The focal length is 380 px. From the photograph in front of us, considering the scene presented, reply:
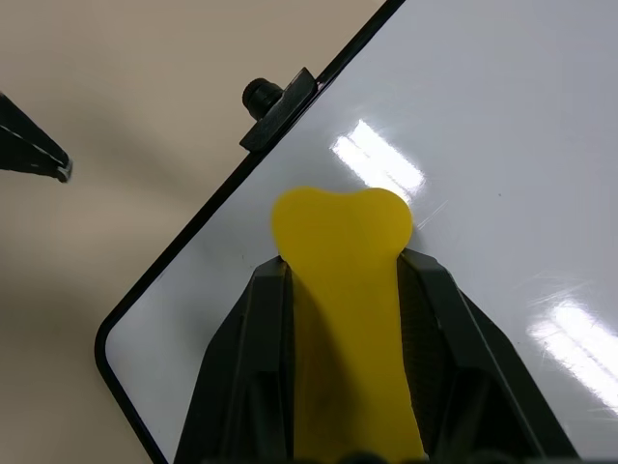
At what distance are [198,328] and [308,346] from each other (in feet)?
0.151

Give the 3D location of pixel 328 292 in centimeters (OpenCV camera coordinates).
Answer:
(0.6, 1.5, 9.1)

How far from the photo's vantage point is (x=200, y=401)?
0.061 meters

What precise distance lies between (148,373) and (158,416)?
14 millimetres

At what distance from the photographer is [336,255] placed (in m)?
0.092

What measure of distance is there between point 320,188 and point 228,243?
0.110 feet

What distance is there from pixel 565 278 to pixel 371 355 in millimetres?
52

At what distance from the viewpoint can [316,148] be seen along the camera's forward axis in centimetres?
11.6

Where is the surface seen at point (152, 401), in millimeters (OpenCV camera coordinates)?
(-49, 55, 121)

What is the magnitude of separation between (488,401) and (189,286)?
0.297 feet

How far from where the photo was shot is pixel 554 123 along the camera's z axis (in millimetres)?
98

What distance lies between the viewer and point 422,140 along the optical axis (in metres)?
0.107

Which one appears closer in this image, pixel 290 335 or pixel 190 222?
pixel 290 335

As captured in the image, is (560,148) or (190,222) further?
(190,222)

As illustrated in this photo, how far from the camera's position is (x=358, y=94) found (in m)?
0.113

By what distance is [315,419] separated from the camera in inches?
3.43

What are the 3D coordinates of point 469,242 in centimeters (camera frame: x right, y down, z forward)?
(4.4, 0.3, 10.2)

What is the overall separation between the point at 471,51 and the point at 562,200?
0.047m

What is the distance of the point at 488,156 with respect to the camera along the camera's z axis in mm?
102

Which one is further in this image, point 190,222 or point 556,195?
point 190,222

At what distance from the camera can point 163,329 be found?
123 mm
